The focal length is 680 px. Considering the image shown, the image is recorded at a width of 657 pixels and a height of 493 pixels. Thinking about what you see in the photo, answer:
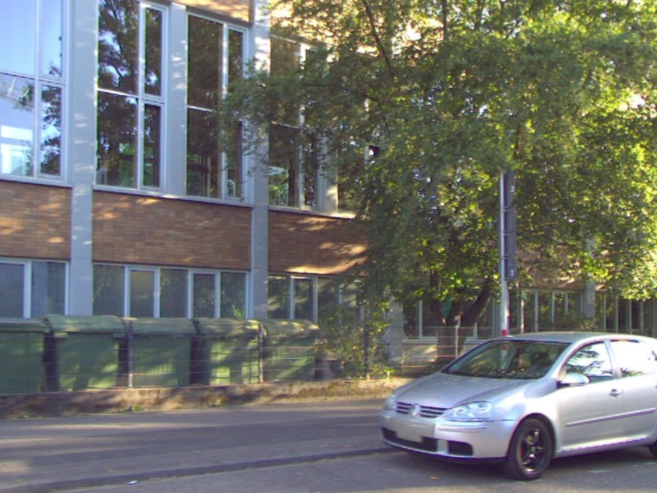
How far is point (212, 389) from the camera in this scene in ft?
38.1

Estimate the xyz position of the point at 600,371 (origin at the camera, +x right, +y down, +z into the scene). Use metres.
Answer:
(3.08, 1.39, 8.13)

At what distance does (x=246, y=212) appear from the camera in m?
17.1

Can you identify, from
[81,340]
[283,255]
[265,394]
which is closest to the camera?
[81,340]

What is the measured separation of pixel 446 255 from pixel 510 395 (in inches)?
308

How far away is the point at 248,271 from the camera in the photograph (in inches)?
669

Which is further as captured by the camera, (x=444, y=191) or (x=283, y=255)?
(x=283, y=255)

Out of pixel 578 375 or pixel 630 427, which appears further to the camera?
pixel 630 427

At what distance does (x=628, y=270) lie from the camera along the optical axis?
13453 mm

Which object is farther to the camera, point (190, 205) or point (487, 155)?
point (190, 205)

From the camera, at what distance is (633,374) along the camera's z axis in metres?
8.37

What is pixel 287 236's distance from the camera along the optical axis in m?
17.9

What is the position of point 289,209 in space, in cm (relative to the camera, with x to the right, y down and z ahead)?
(-107, -91, 1793)

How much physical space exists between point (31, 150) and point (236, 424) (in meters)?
8.22

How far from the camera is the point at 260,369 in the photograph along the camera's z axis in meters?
12.7

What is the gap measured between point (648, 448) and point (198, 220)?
10.8 meters

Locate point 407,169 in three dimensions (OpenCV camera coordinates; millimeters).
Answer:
(1382, -1324, 12735)

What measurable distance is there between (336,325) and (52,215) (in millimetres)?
6511

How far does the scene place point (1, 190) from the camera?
13487 mm

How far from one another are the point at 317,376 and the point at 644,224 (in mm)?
7591

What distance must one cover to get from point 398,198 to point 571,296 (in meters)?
14.7

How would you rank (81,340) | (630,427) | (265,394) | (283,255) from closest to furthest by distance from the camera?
(630,427)
(81,340)
(265,394)
(283,255)

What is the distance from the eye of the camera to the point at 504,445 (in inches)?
273
